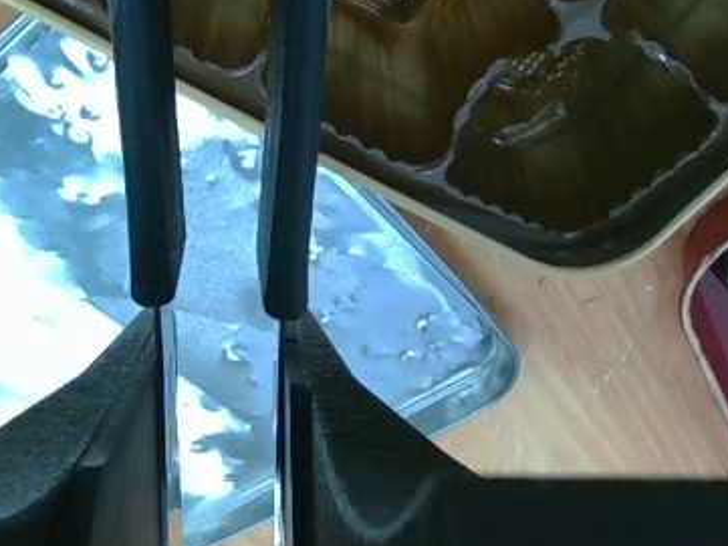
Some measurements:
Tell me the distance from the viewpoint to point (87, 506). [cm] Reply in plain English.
It's 6.8cm away.
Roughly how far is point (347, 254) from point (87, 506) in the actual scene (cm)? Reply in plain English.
It's about 18.7cm.
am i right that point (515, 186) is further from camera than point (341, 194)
no
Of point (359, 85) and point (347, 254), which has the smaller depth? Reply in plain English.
Pretty sure it's point (359, 85).
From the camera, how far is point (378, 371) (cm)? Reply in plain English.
Estimated at 28.7cm.
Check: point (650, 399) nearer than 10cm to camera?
no
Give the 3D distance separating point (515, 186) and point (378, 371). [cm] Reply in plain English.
Looks like 11.0cm.
